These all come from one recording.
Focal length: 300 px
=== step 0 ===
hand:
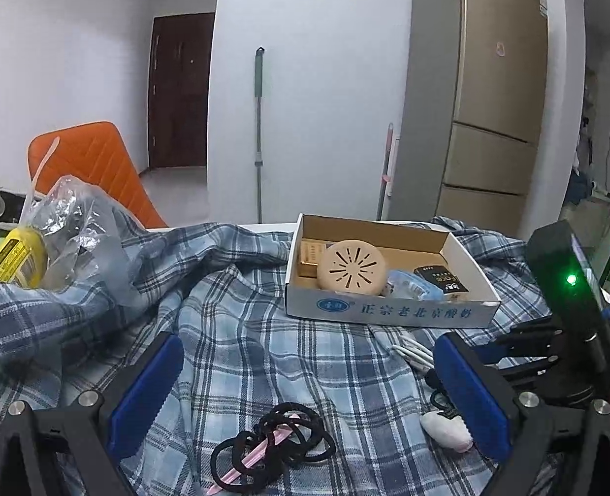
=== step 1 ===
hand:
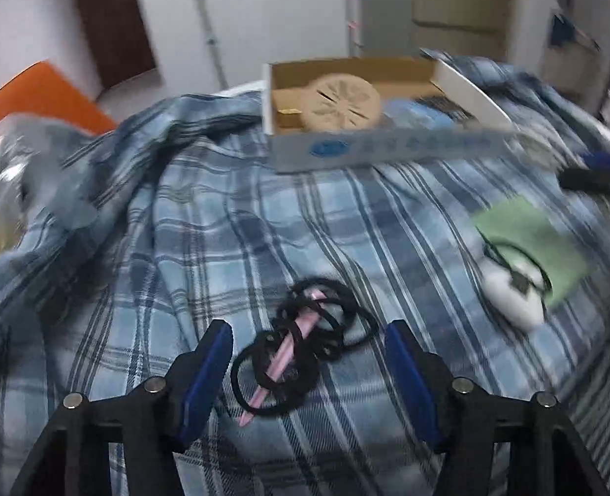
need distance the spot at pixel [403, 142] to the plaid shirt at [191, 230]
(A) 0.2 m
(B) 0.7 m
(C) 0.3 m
(A)
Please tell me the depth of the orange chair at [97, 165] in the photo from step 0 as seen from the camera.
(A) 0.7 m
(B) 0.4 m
(A)
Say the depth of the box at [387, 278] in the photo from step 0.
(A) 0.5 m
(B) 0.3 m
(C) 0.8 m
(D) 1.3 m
(B)
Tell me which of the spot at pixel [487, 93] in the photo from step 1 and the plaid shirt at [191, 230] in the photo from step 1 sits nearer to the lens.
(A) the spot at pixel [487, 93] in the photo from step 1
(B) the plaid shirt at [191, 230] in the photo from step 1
(B)
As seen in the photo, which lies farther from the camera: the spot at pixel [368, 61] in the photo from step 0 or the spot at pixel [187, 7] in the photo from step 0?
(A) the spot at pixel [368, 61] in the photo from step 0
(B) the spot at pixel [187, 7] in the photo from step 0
(B)
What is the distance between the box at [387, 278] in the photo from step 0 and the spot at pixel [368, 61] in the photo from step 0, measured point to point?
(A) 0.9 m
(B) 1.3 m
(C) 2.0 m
(B)
